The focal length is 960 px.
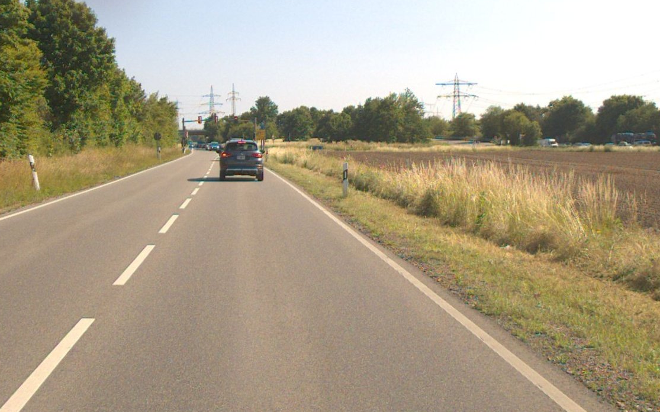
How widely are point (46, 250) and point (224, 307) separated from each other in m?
5.16

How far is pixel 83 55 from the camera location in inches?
2045

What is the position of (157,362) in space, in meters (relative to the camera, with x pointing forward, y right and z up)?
(6.62, -1.20, -1.03)

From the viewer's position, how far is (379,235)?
645 inches

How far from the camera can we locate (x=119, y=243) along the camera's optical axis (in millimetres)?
14246

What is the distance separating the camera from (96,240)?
573 inches

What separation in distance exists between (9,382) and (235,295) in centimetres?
370

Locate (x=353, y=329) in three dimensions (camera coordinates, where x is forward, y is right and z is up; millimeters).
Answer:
(8018, 192, -973)

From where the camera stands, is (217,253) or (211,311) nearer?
(211,311)

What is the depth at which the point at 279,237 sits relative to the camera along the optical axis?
15.6m

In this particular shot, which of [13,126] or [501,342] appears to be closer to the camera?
[501,342]

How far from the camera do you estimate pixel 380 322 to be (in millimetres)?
8237

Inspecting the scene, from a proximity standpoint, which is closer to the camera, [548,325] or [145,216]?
[548,325]

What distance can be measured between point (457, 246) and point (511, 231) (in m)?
2.16

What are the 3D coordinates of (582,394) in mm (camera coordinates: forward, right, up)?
(6146, 1564, -1114)

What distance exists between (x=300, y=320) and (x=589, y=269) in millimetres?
5472

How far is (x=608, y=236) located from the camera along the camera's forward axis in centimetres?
1496

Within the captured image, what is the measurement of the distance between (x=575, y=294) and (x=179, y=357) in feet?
16.5

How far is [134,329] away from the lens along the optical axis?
777 centimetres

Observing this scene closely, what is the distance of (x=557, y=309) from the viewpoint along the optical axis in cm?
911

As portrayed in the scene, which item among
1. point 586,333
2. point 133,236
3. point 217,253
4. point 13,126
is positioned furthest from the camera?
point 13,126

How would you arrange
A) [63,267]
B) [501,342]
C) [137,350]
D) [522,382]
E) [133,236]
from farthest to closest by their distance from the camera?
[133,236], [63,267], [501,342], [137,350], [522,382]

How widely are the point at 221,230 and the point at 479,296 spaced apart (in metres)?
7.42
